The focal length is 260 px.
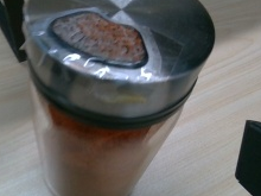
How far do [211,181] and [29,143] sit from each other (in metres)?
0.14

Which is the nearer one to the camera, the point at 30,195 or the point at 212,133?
the point at 30,195

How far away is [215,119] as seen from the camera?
24.1 cm

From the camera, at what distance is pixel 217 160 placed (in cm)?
21.5

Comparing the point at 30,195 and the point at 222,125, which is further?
the point at 222,125

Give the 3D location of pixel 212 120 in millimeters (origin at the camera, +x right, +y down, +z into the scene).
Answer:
(71, 20, 240)

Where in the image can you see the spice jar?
(110, 96)

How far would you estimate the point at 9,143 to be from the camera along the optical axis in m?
0.18

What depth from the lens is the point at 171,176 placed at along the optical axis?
199mm

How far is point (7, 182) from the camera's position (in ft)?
0.55

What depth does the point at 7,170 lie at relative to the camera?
0.567 ft

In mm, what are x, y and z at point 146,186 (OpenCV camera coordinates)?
(11, 65, 190)

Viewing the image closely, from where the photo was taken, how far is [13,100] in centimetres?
20.9

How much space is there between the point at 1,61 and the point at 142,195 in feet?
0.57

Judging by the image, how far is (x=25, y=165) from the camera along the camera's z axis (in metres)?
0.18

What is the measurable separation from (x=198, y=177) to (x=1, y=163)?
0.488 ft
